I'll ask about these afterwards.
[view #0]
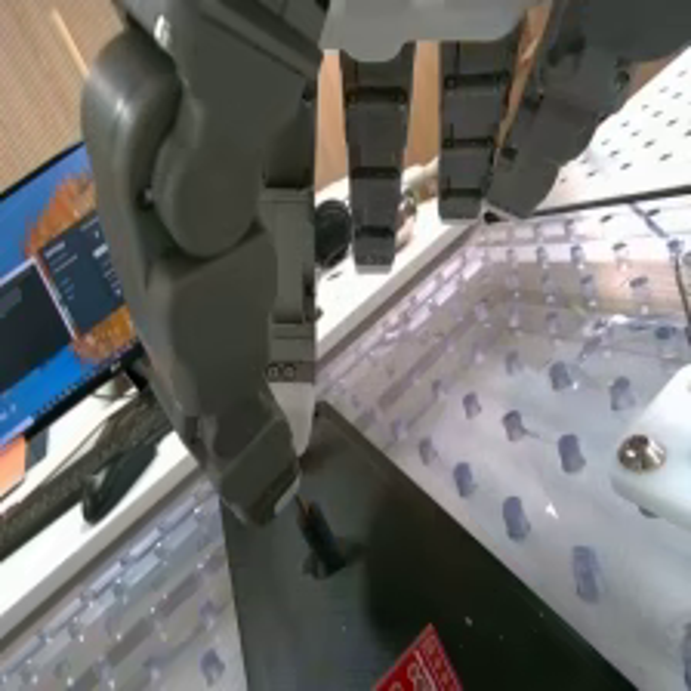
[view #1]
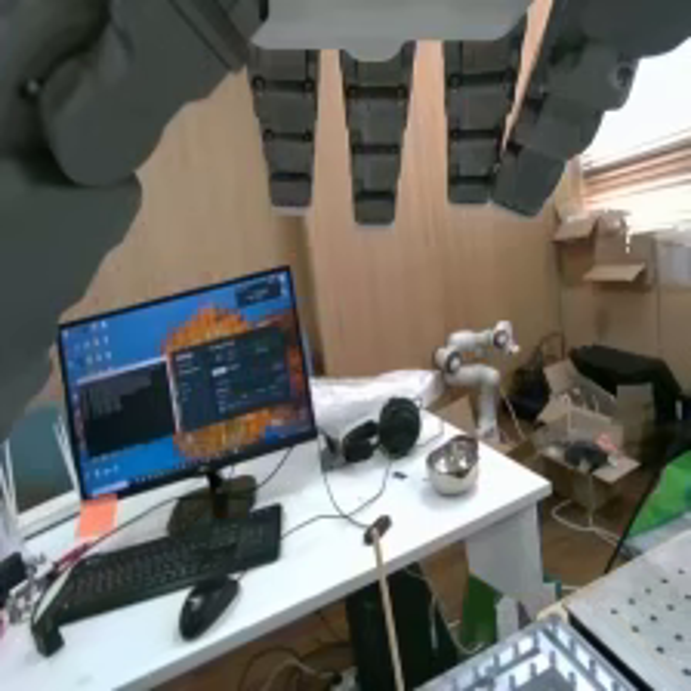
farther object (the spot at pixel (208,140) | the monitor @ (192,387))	The spot at pixel (208,140)
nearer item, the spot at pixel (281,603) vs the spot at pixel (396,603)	The spot at pixel (281,603)
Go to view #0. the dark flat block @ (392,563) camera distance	13 centimeters
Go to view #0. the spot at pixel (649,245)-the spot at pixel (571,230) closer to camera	The spot at pixel (649,245)
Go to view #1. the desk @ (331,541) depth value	81 centimeters
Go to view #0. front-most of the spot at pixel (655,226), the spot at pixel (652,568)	The spot at pixel (652,568)
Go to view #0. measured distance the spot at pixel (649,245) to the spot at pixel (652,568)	14 centimeters
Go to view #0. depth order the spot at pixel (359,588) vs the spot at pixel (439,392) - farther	The spot at pixel (439,392)
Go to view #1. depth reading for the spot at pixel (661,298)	255 centimeters
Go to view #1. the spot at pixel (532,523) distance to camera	83 centimeters
